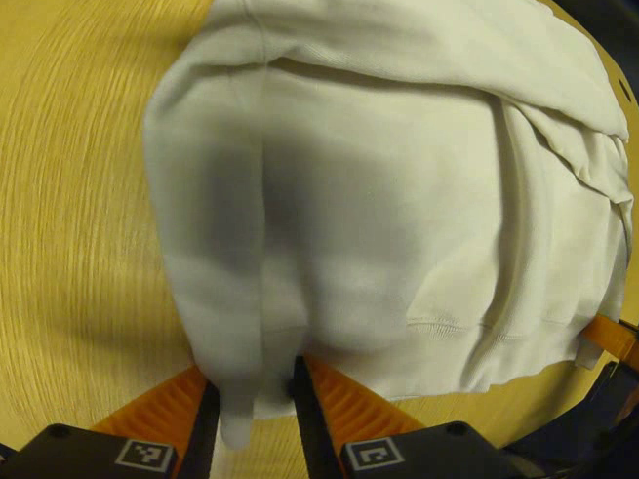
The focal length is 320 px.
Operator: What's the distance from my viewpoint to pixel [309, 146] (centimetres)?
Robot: 11.1
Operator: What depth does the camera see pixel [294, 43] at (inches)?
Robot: 3.6
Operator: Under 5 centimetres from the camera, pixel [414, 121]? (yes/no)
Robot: no
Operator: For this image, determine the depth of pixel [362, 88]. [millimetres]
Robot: 112
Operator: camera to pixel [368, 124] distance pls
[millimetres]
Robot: 114
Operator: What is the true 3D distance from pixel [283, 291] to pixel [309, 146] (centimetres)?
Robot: 6.4
